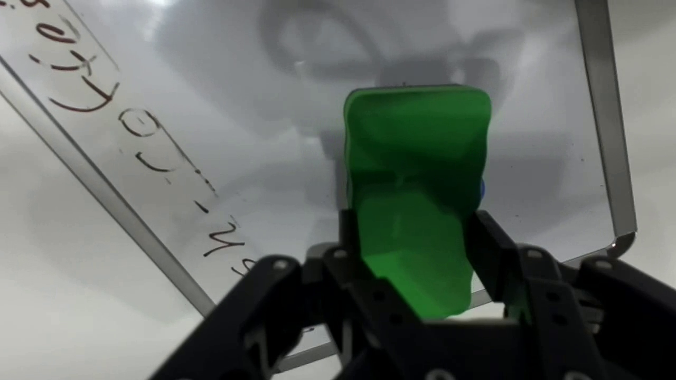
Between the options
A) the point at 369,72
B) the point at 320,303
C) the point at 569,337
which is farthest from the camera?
the point at 369,72

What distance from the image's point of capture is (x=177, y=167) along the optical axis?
0.218m

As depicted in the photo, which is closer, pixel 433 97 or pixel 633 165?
pixel 433 97

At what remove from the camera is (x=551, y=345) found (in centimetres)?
7.8

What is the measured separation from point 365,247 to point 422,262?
2.6 cm

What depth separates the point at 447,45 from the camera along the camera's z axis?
0.190 meters

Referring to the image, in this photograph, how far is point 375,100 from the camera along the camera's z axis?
146 mm

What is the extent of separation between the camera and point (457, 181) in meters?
0.159

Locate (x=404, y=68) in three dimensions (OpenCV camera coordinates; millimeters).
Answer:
(31, -62, 194)

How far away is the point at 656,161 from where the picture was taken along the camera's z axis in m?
0.223

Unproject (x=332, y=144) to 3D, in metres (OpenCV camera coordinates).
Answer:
(-0.005, -0.026, 0.213)

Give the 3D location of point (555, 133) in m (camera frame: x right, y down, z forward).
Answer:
(0.117, -0.032, 0.212)

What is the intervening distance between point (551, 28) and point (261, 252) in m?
0.201

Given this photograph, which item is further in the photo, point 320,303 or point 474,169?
point 474,169

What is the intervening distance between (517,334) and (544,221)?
0.171 m

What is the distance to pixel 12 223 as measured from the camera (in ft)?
0.774

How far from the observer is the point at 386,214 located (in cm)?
16.3

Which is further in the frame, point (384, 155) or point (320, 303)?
point (384, 155)

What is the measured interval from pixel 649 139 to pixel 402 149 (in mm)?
161

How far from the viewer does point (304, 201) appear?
0.755 feet

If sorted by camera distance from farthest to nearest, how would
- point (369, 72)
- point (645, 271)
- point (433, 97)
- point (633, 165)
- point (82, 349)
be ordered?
point (82, 349), point (645, 271), point (633, 165), point (369, 72), point (433, 97)

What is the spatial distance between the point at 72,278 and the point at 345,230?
21.6cm

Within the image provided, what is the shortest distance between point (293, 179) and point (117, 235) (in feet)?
0.386
